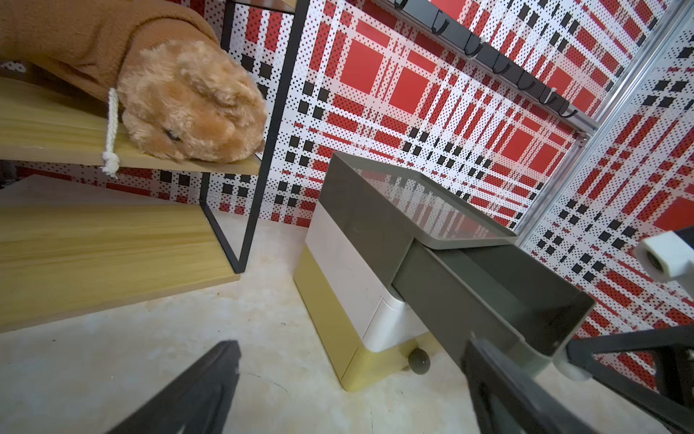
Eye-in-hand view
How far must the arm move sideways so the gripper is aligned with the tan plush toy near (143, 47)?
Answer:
left: 165 millimetres
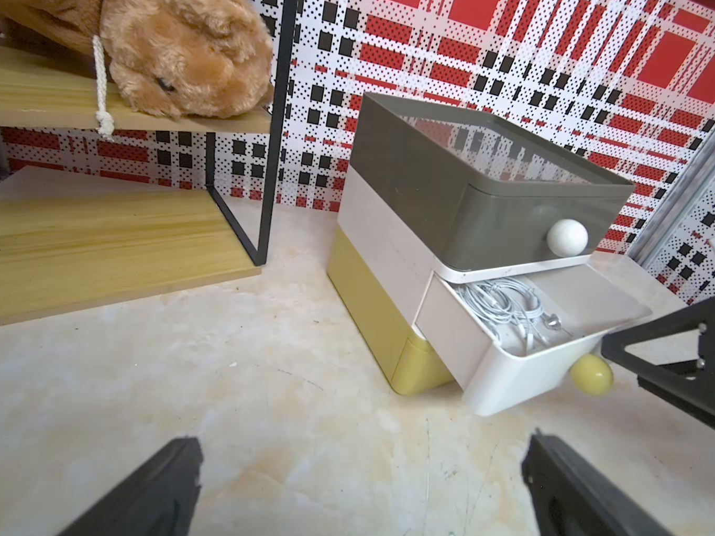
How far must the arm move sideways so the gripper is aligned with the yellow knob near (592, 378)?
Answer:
right: 171 millimetres
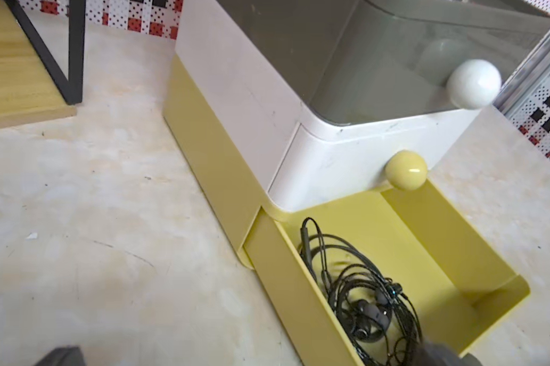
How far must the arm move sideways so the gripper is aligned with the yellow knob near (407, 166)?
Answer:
right: 115 millimetres
